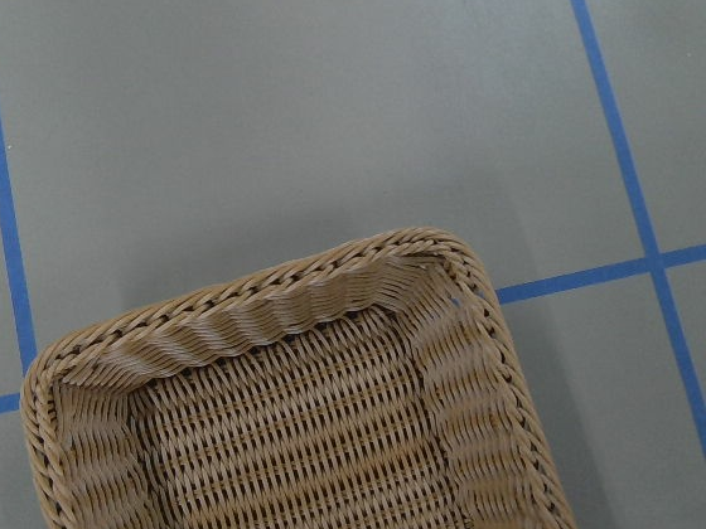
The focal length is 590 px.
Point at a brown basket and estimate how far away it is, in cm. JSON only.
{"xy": [320, 416], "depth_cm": 35.2}
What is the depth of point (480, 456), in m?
0.323
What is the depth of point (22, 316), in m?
0.365
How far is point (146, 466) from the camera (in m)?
0.343
